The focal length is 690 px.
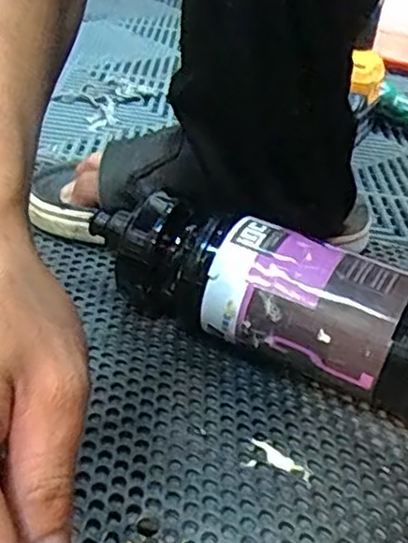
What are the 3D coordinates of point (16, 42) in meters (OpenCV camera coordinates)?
(-0.074, -0.090, 0.270)

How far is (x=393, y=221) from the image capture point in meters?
0.66

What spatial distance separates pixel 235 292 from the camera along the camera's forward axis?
410 mm

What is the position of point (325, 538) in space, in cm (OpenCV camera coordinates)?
(5.8, 13.0, 33.8)

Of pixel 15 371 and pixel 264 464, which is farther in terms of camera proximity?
pixel 264 464

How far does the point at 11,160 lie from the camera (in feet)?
0.83

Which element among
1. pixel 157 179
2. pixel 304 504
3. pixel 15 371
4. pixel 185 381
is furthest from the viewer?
pixel 157 179

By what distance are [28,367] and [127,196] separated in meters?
0.31

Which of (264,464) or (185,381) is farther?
(185,381)

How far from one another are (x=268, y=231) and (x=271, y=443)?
0.413 ft

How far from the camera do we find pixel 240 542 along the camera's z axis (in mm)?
329

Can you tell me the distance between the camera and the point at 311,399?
0.42 metres

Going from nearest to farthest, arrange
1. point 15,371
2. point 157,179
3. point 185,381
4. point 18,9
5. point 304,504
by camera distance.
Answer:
1. point 15,371
2. point 18,9
3. point 304,504
4. point 185,381
5. point 157,179

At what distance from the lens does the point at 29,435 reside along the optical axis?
211mm

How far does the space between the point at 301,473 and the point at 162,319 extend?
0.468 feet

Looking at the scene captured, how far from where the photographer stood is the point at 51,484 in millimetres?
211

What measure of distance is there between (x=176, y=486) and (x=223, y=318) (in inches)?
4.29

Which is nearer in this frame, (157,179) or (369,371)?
(369,371)

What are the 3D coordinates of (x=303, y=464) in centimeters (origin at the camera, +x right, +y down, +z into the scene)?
(5.3, 10.5, 37.5)

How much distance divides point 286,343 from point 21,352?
0.737 ft

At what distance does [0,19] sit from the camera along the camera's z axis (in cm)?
26.9

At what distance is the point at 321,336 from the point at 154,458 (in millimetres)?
114

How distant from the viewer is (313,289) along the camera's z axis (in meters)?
0.40
